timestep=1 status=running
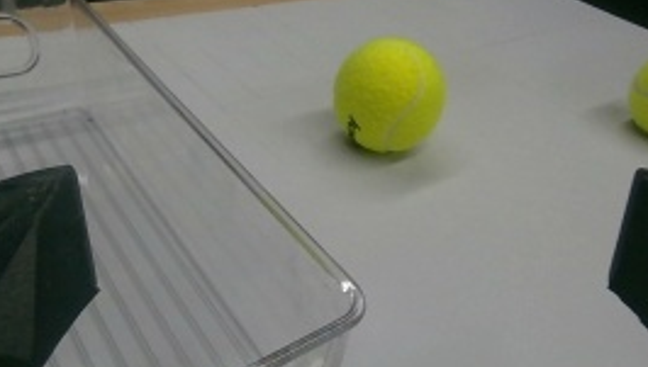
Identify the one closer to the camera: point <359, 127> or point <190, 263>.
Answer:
point <190, 263>
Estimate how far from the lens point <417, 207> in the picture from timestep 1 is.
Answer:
11 inches
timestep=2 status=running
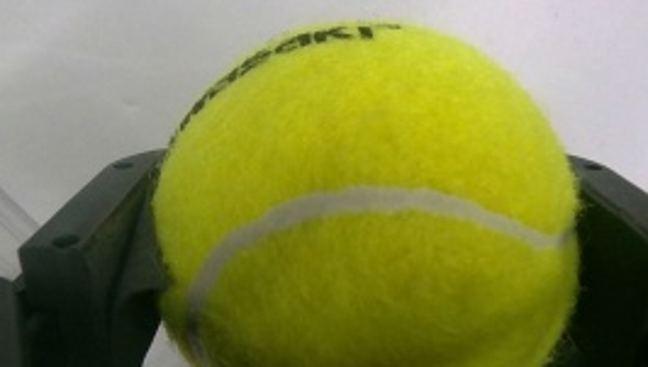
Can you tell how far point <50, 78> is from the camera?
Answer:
6 inches
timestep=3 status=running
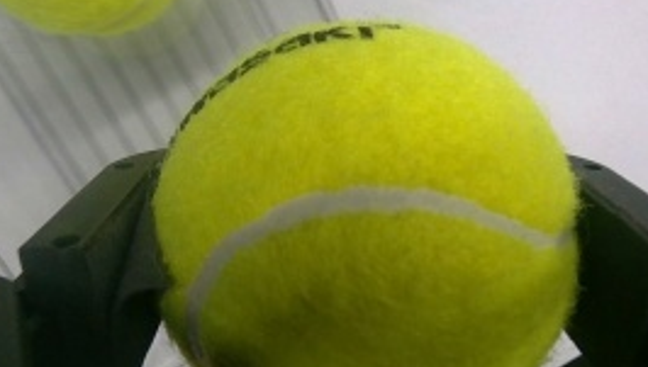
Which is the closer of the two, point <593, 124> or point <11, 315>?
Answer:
point <11, 315>
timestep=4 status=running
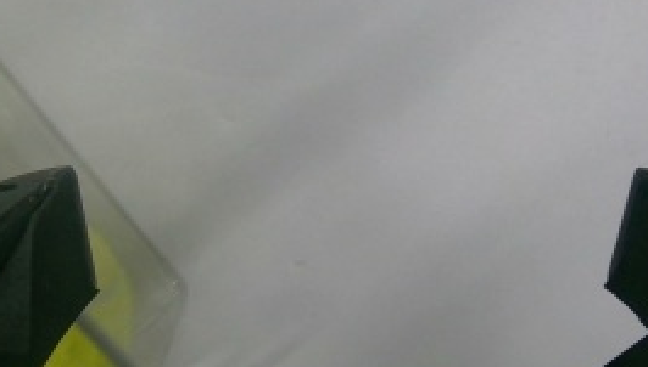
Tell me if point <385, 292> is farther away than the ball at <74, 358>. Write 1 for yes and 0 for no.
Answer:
1
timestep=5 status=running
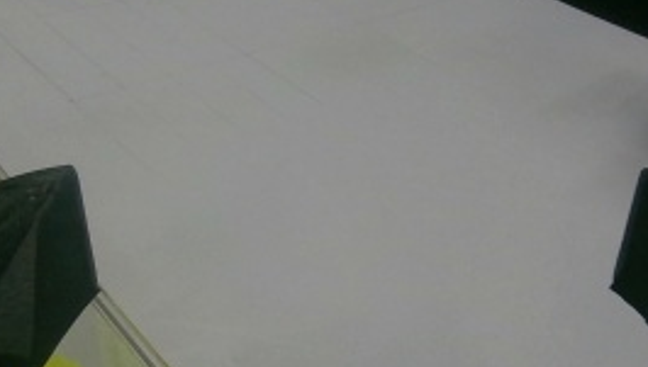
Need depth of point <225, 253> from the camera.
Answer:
9 inches
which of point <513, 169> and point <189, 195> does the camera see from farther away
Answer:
point <513, 169>
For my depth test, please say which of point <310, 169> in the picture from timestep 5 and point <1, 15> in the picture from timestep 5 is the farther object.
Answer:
point <1, 15> in the picture from timestep 5
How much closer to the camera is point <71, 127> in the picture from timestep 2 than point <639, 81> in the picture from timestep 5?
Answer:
12 inches
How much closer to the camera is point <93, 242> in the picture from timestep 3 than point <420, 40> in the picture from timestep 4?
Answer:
4 inches
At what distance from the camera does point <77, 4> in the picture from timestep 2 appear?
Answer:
6 inches
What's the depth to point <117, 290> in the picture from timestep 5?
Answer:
8 inches
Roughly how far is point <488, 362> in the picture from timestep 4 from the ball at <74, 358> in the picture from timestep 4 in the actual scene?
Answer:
6 inches
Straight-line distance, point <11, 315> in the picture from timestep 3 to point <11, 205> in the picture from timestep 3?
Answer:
6 inches
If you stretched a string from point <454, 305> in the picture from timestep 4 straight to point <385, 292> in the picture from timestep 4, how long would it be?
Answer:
1 inch
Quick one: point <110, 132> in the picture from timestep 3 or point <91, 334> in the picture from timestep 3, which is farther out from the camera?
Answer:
point <110, 132> in the picture from timestep 3
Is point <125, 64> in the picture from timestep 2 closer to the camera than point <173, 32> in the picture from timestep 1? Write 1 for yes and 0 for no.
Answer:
1
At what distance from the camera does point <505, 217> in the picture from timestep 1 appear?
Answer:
12 inches
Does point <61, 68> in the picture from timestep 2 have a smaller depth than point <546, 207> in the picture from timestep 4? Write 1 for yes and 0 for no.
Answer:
1
